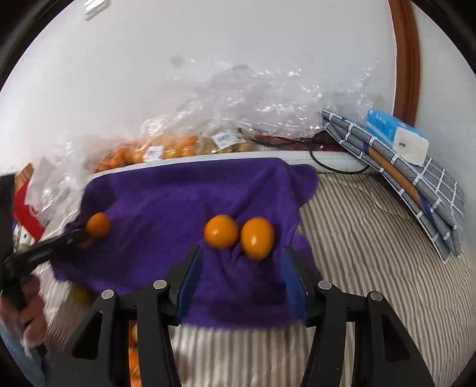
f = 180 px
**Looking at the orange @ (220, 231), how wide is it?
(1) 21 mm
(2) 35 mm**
(2)

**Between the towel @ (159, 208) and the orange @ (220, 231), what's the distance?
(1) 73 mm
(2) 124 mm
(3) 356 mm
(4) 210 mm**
(2)

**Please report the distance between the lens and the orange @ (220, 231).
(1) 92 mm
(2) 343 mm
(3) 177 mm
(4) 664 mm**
(3)

